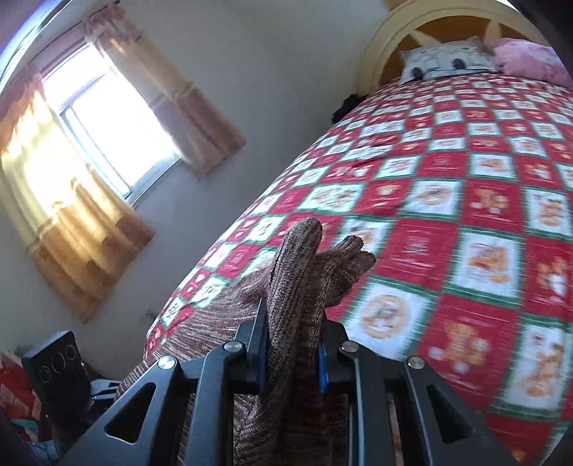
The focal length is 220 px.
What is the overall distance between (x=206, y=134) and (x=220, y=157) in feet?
0.565

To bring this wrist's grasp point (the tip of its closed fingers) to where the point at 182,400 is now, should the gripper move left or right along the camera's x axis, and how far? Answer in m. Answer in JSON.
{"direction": "left", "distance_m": 0.039}

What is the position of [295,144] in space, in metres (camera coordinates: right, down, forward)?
(0.054, -0.802, 1.602)

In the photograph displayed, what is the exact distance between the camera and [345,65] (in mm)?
1213

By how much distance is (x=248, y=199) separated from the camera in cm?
146.0

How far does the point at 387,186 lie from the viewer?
1.123 ft

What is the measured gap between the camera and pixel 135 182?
1093mm

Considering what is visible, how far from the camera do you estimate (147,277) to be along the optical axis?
112.7 centimetres

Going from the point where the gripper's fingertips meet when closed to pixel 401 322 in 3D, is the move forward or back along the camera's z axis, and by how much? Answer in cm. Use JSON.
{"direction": "forward", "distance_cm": 6.0}

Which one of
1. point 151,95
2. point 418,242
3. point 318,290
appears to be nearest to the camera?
point 318,290

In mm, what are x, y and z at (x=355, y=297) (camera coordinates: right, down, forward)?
(78, 59, 244)

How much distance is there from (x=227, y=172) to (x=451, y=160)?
1315mm

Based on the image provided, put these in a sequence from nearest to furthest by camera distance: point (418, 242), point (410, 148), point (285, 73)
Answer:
point (418, 242) < point (410, 148) < point (285, 73)

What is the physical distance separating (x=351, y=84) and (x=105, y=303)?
232.3cm

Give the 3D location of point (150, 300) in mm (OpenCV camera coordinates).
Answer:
(-862, 338, 1149)

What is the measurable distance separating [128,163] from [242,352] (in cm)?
150.1

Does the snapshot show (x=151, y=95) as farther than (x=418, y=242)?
Yes

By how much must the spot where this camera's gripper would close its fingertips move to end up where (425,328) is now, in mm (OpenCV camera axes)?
(128, 41, 39)

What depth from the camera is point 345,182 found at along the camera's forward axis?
17.11 inches

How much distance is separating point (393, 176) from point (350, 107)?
55.04 inches

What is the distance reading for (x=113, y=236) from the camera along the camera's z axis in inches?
37.68

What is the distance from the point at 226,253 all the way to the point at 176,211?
908 millimetres

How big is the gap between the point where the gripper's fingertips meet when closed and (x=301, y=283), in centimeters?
4.3

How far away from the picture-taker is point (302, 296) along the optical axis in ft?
0.294

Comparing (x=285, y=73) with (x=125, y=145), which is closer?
(x=125, y=145)

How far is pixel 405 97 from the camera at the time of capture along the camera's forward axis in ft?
2.236

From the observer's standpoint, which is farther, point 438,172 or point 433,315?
point 438,172
